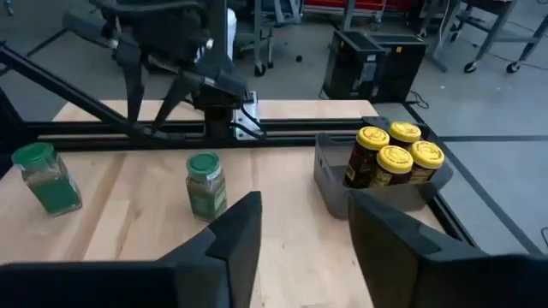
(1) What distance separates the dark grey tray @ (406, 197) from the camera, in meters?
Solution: 0.429 m
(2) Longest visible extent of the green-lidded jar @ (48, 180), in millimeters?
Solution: 111 mm
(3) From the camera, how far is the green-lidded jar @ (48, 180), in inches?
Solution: 14.7 in
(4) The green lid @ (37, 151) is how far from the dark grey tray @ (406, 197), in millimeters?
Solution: 527 mm
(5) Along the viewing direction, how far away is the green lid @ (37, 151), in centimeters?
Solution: 36.5 cm
